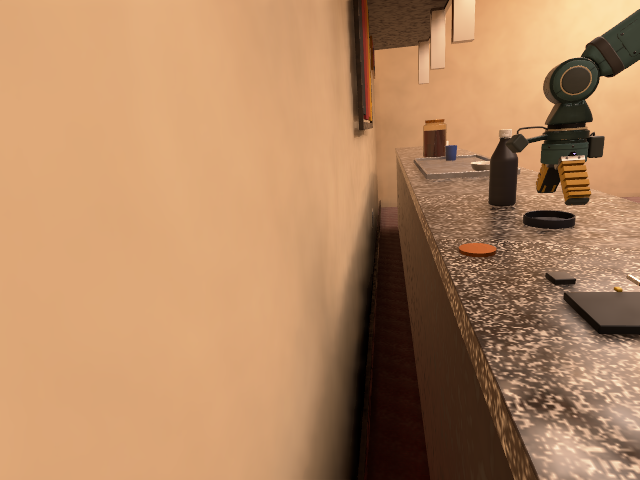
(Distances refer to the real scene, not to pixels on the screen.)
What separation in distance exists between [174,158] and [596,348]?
1.570 ft

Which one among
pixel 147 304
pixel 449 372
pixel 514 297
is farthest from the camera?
pixel 449 372

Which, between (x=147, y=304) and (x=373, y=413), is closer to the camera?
(x=147, y=304)

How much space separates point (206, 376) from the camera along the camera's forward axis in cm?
29.5

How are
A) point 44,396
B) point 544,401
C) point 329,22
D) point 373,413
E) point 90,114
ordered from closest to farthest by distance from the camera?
1. point 44,396
2. point 90,114
3. point 544,401
4. point 329,22
5. point 373,413

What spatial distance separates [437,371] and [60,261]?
3.227 feet

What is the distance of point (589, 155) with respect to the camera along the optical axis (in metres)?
0.671

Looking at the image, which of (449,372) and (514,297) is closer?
(514,297)

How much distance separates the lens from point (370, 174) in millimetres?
3360

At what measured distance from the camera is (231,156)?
0.355m

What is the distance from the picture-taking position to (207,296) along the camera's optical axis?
0.301m

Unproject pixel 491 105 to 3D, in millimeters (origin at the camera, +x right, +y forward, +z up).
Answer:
(2297, 5269, 1801)

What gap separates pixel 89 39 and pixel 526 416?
420 mm

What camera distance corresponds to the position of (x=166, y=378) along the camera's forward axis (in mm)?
243

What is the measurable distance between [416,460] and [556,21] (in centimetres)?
557.7

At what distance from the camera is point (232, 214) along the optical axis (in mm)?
353

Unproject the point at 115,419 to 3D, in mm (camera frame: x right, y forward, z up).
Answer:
(-103, 197, -90)

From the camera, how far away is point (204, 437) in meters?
0.289

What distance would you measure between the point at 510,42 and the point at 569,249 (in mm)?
5341

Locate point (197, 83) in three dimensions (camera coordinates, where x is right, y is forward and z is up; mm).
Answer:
(-92, 294, 117)

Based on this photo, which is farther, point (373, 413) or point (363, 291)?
point (363, 291)

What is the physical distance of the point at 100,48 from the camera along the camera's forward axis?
0.638 feet

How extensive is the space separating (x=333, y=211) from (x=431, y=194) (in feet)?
1.932
